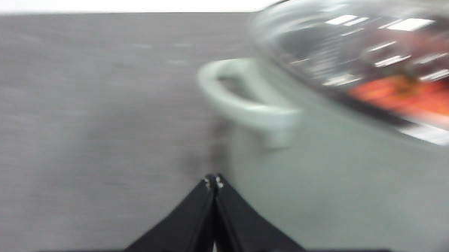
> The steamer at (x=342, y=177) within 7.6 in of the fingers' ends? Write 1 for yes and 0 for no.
1
